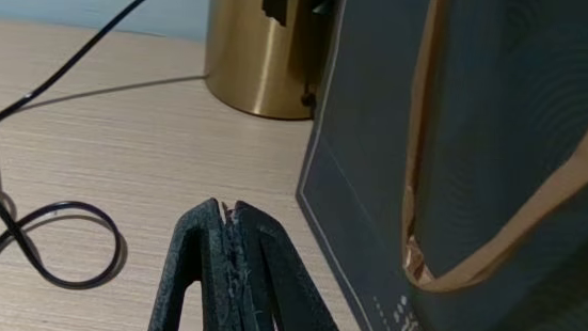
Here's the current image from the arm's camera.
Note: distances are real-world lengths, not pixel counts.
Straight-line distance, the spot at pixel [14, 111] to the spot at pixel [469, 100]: 33.4 cm.
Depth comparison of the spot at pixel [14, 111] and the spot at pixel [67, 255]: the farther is the spot at pixel [14, 111].
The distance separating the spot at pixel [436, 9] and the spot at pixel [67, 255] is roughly 23.2 cm.
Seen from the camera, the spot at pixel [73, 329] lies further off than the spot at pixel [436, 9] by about 6.6 cm.
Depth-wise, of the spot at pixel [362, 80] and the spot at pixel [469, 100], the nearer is the spot at pixel [469, 100].
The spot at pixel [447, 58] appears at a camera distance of 28.2 cm.
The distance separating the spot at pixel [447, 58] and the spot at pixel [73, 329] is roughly 21.4 cm.
